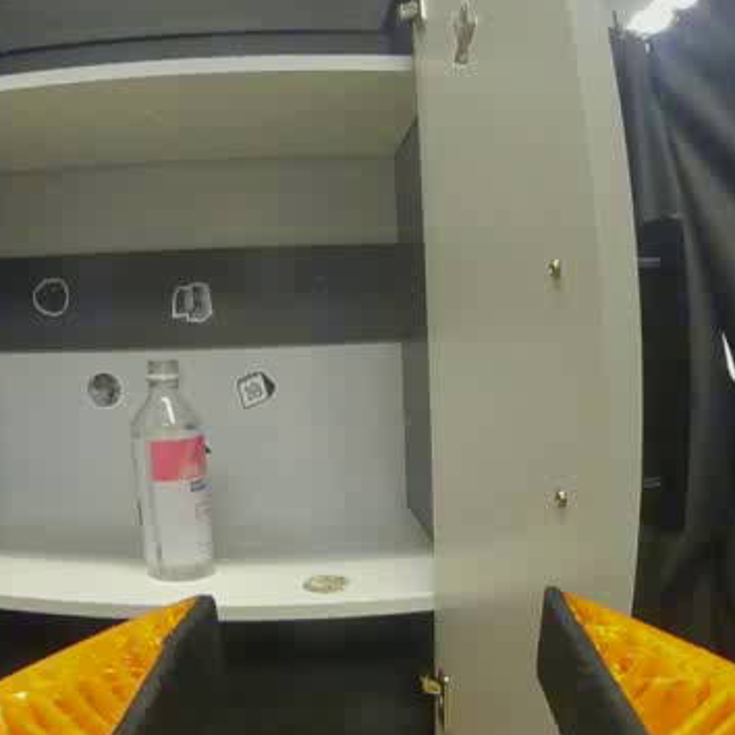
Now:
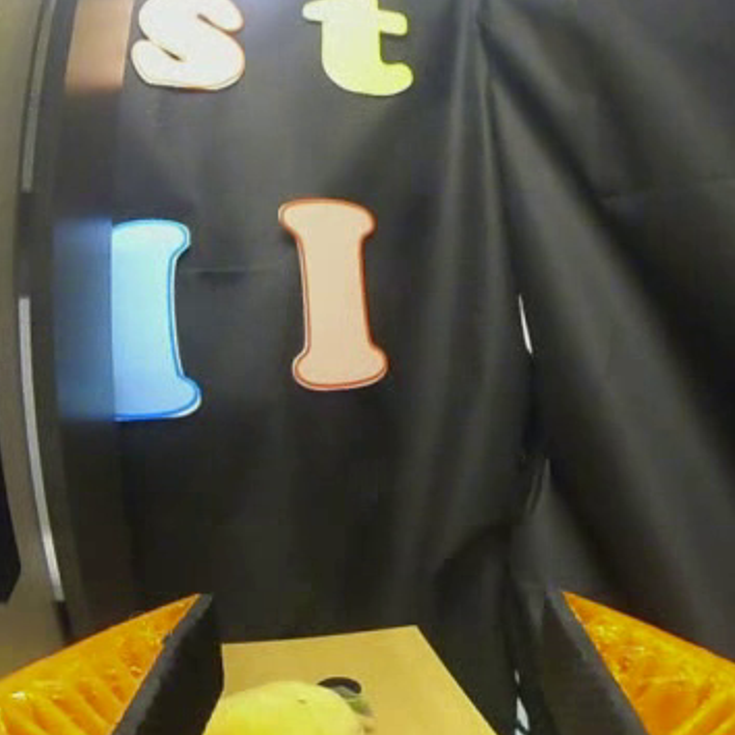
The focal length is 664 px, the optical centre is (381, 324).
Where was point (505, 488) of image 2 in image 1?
[721, 508]
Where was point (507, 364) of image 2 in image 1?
[717, 393]
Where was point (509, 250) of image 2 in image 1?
[710, 287]
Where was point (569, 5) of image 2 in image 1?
out of view
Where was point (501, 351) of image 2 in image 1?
[710, 381]
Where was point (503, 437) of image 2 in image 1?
[720, 460]
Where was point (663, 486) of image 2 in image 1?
out of view
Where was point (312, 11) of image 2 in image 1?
hidden
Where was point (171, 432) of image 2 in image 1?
hidden
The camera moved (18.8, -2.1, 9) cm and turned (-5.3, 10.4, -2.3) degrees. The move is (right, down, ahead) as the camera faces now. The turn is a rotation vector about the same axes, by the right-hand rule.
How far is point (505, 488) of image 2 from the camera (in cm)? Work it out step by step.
In image 1: (721, 508)
Lens distortion: too large to triangulate
Depth ≈ 107.0 cm
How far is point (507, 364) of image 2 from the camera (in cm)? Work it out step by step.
In image 1: (717, 393)
Lens distortion: too large to triangulate
Depth ≈ 107.2 cm
